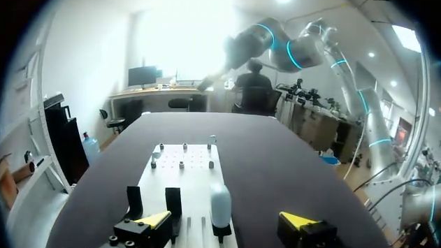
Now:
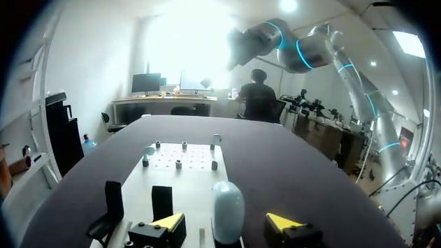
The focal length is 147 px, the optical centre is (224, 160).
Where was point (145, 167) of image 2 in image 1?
[153, 168]
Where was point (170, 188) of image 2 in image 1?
[179, 188]
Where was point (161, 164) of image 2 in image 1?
[166, 165]
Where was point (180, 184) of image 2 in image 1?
[184, 183]
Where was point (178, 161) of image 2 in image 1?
[181, 163]
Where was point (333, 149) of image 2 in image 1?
[329, 138]
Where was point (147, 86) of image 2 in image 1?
[144, 79]
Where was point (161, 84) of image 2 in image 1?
[157, 76]
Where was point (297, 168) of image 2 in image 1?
[284, 164]
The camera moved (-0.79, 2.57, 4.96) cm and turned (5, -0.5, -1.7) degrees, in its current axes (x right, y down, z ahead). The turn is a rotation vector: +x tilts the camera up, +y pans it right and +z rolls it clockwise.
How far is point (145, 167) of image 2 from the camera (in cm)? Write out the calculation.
Match in image 1: (153, 168)
Lens distortion: too large to triangulate
Depth by eye ≈ 22.3 cm
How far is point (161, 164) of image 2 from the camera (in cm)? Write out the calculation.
Match in image 1: (166, 165)
Lens distortion: too large to triangulate
Depth by eye ≈ 23.7 cm
